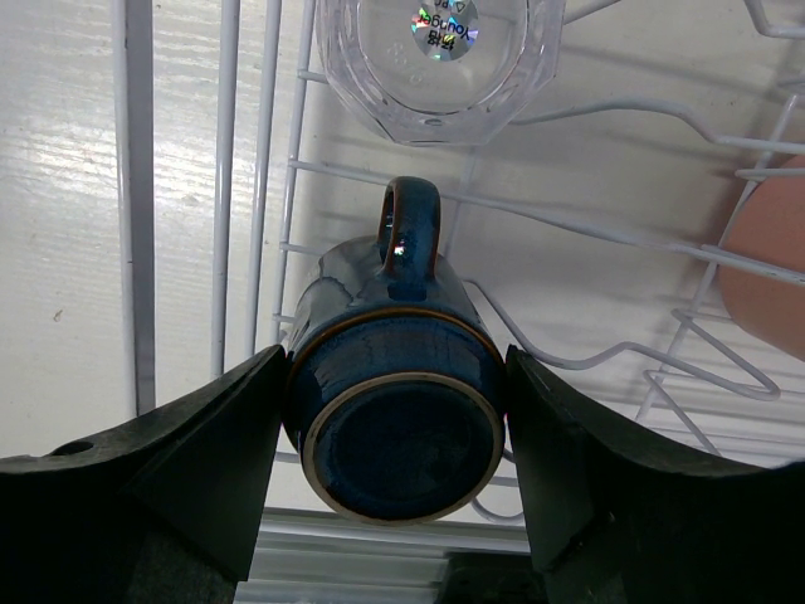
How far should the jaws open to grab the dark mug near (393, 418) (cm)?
5.3 centimeters
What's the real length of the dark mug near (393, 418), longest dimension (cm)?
9.2 centimeters
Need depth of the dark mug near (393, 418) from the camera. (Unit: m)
0.117 meters
